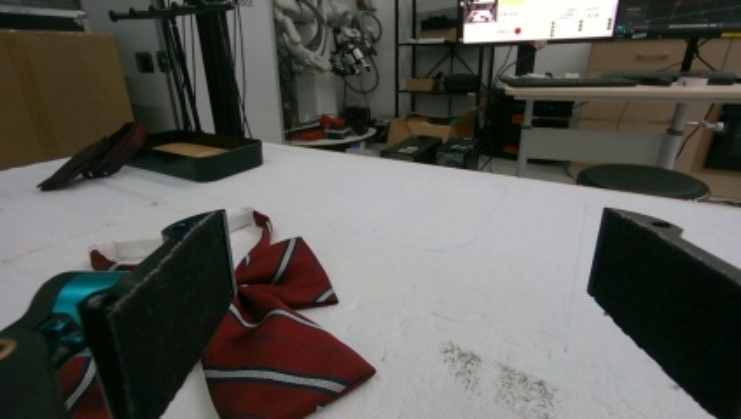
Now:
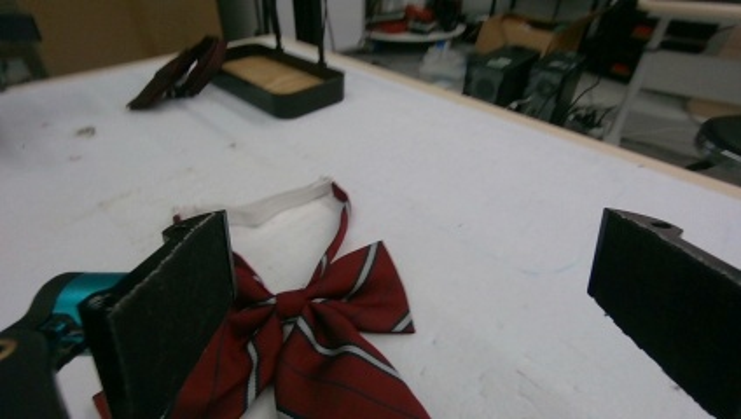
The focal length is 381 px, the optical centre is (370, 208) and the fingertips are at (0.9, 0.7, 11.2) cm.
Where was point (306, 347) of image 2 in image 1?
[233, 322]
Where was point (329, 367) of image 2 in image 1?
[255, 330]
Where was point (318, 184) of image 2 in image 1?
[240, 213]
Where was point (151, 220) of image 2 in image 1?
[64, 265]
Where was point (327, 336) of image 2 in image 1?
[253, 313]
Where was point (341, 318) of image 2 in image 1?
[267, 294]
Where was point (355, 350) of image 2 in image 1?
[280, 312]
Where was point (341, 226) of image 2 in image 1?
[263, 238]
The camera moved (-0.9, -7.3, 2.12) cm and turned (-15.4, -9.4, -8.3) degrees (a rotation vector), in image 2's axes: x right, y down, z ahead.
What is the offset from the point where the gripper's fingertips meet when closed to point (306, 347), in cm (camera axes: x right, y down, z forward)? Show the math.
In image 1: (233, 322)
Lens distortion: small
Corrected for the turn = (233, 322) rotated by (15.4, 9.4, 8.3) degrees = (297, 199)
Parallax in y = 199 - 347 = -148 px
Pixels from centre = 199 - 208 = -9 px
Depth = (focal length * move down - pixels from centre * move ahead) / parallax = (381 * (-7.3) - (-9) * 2.12) / (-148) = (-2781.3 - (-19.08)) / (-148) = -2762.22 / (-148) = 18.7 cm
Right of the camera = (x - centre x) * depth / focal length = (306 - 370) * 18.7 / 381 = -3.1 cm
Down from the camera = (y - centre y) * depth / focal length = (347 - 208) * 18.7 / 381 = 6.8 cm
Offset = (right, down, depth) - fingertips = (-3.1, 6.8, 18.7) - (0.9, 0.7, 11.2) = (-4.0, 6.1, 7.5) cm
Would closing now pinch that exact spot? no
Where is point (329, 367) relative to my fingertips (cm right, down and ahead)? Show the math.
In image 1: (255, 330)
Lens distortion: small
Corrected for the turn = (255, 330) rotated by (15.4, 9.4, 8.3) degrees = (316, 210)
Parallax in y = 210 - 367 = -157 px
Pixels from centre = 210 - 208 = 2 px
Depth = (focal length * move down - pixels from centre * move ahead) / parallax = (381 * (-7.3) - 2 * 2.12) / (-157) = (-2781.3 - 4.24) / (-157) = -2785.54 / (-157) = 17.7 cm
Right of the camera = (x - centre x) * depth / focal length = (329 - 370) * 17.7 / 381 = -1.9 cm
Down from the camera = (y - centre y) * depth / focal length = (367 - 208) * 17.7 / 381 = 7.4 cm
Offset = (right, down, depth) - fingertips = (-1.9, 7.4, 17.7) - (0.9, 0.7, 11.2) = (-2.8, 6.7, 6.5) cm
Would closing now pinch that exact spot? no
